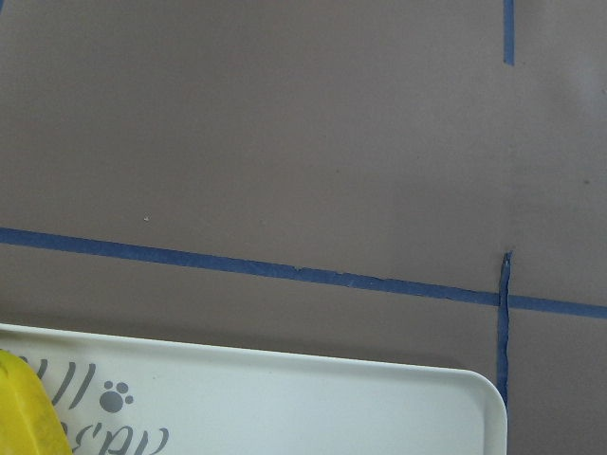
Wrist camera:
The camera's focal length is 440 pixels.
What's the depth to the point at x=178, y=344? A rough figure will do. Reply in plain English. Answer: The point at x=178, y=344 sits 11 in from the camera.
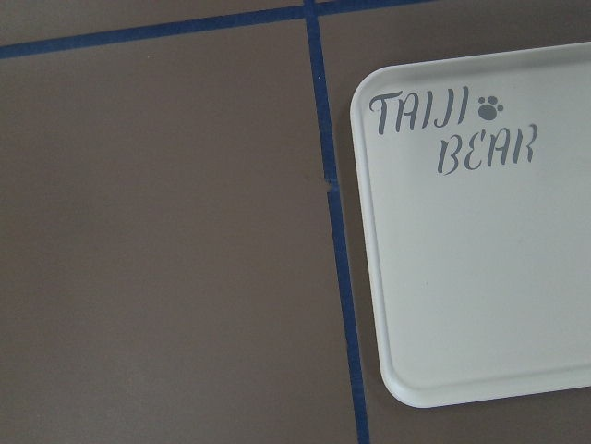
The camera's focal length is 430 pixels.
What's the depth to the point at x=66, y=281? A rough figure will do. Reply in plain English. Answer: The point at x=66, y=281 sits 14 in from the camera.
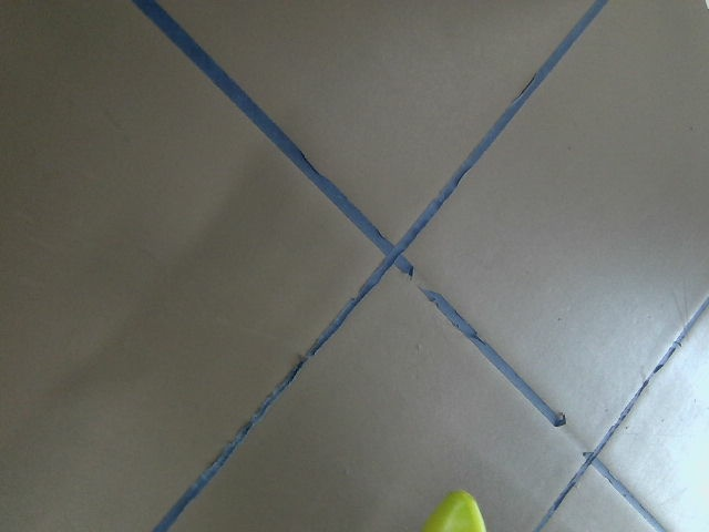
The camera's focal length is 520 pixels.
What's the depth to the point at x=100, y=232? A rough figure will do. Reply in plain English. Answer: The point at x=100, y=232 sits 12 in from the camera.
